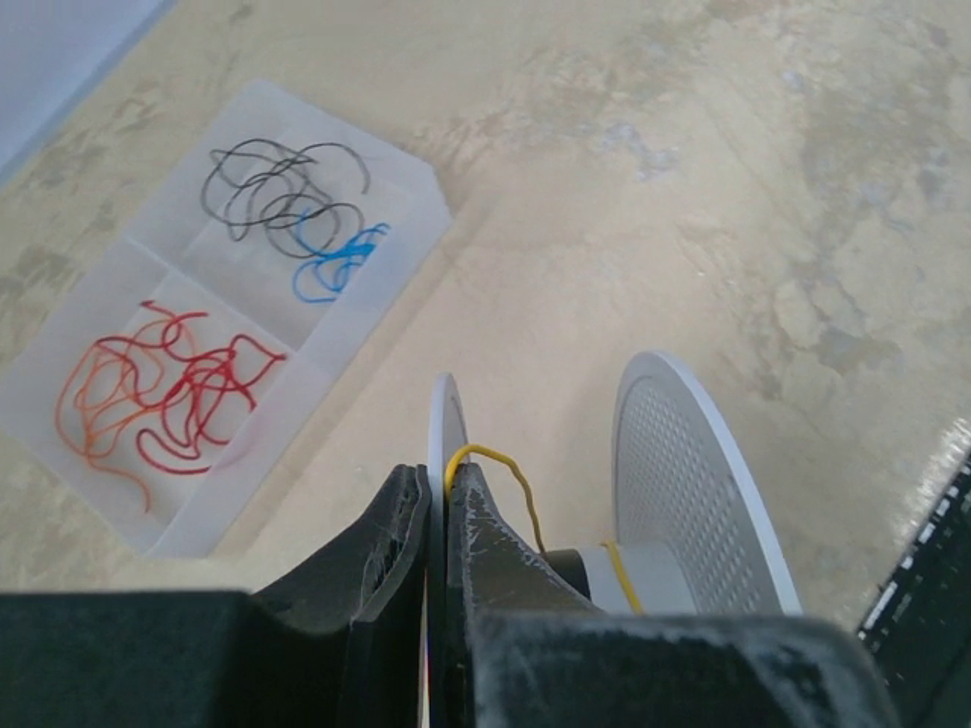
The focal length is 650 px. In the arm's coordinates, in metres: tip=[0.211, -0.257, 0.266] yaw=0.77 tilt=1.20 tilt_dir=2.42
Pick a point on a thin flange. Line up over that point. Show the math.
Thin flange: pixel (446, 434)
Spot straight below the gripper: (552, 563)
Error right in the picture ~ 0.001 m
Error up in the picture ~ 0.012 m
Picture right, in the arm's axes = (cos(yaw), sin(yaw)) = (cos(0.77), sin(0.77)) = (0.718, 0.696)
Picture up, in the arm's axes = (-sin(yaw), cos(yaw)) = (-0.696, 0.718)
Move = error right * picture right + error up * picture up = 0.001 * (0.718, 0.696) + 0.012 * (-0.696, 0.718) = (-0.008, 0.009) m
Target = tip + move = (0.211, -0.257) + (-0.008, 0.009) = (0.203, -0.248) m
Length of the move = sqrt((-0.008)**2 + 0.009**2) = 0.012 m
Lined up to begin with (within 0.02 m)? 0.012 < 0.02, so yes
